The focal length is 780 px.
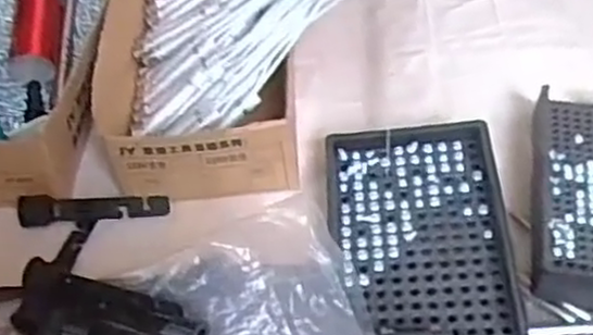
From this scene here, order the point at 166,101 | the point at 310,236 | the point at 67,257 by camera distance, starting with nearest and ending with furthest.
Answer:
the point at 310,236, the point at 67,257, the point at 166,101

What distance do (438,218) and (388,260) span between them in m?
0.04

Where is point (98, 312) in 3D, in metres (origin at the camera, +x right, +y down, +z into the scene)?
(-0.100, 0.073, 0.388)

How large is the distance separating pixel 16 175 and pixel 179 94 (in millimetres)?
105

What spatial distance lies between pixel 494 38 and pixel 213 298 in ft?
0.88

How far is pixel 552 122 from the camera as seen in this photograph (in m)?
0.46

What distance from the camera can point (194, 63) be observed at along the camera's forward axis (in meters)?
0.47

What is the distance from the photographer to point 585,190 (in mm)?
419

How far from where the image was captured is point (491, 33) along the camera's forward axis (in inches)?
20.96

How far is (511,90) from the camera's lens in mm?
491

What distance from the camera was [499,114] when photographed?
18.75 inches

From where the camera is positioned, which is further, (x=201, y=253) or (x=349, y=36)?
(x=349, y=36)

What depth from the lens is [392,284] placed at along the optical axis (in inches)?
15.26

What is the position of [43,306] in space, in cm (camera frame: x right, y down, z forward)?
(-12.8, 7.0, 38.7)

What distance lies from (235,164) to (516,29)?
0.743ft

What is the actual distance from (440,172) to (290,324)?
12.8 cm

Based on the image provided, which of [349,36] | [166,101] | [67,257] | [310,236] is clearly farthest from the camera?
[349,36]

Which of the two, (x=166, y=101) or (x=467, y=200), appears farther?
(x=166, y=101)

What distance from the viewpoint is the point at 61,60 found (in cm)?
48.9

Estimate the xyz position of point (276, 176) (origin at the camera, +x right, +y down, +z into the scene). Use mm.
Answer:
(-11, 5, 435)

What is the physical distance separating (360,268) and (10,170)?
0.661 feet

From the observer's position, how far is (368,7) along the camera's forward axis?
563 mm
